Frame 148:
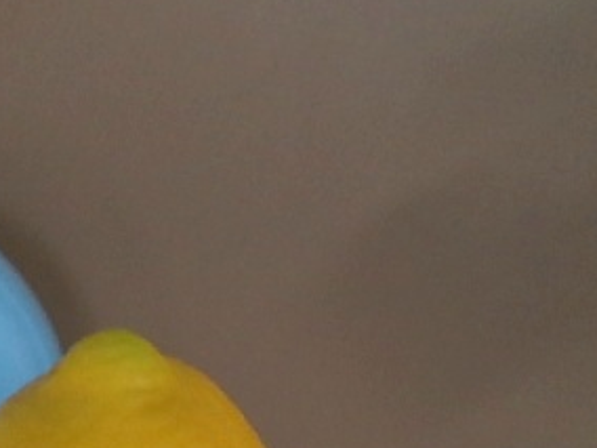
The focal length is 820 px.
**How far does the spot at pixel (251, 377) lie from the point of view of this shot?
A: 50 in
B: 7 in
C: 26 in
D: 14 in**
D

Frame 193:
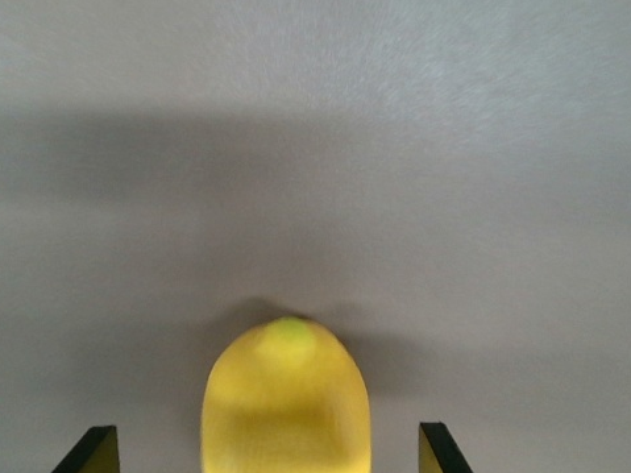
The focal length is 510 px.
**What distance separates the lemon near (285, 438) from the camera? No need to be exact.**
6 in

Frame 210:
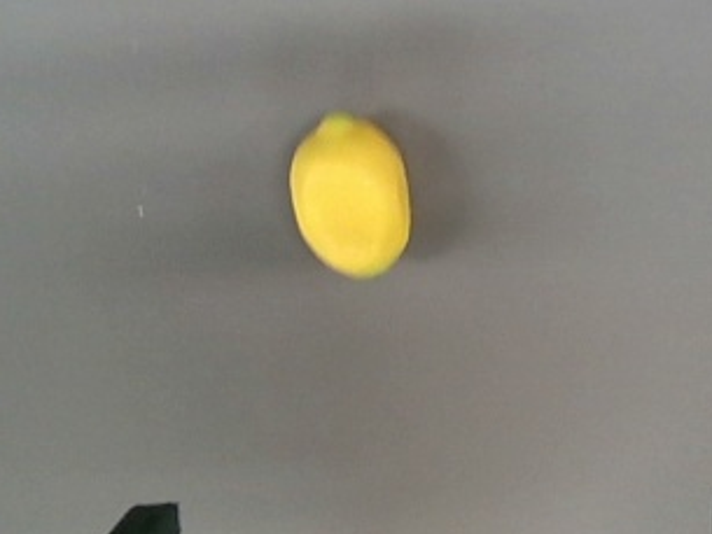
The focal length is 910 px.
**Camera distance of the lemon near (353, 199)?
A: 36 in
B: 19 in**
B

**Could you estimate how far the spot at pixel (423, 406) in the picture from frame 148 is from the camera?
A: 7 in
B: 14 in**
B

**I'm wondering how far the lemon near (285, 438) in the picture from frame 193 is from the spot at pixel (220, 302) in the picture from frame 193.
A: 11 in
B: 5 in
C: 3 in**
C

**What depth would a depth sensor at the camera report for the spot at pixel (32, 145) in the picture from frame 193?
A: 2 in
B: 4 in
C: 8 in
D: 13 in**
C

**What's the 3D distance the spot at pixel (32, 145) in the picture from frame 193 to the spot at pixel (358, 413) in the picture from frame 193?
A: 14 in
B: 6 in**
B

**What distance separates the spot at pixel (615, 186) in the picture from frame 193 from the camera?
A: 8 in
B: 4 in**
A

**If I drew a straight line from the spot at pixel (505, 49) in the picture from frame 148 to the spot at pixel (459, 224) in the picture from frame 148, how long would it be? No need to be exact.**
3 in

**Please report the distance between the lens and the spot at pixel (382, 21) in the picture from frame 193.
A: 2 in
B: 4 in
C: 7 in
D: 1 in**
C

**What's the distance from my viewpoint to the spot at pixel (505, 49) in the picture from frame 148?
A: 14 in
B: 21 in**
A

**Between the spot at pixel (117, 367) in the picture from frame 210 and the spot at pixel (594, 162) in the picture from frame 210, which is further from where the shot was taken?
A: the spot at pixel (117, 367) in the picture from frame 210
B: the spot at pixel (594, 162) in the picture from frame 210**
A

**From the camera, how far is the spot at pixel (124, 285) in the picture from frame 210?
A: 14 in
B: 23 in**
B

